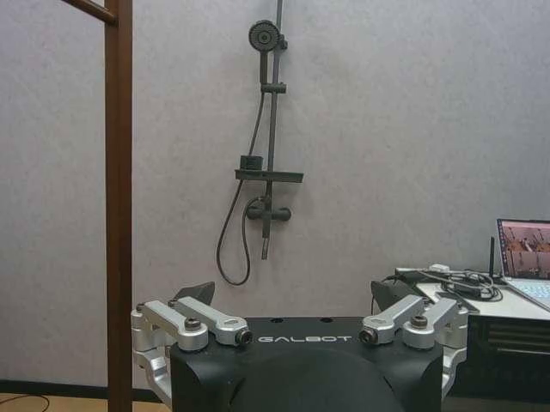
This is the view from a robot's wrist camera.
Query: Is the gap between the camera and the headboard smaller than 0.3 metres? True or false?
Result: I don't see any headboard in this image.
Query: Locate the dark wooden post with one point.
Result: x=119, y=215
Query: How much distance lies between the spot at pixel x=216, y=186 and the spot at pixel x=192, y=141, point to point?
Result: Approx. 0.23 metres
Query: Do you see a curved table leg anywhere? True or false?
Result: False
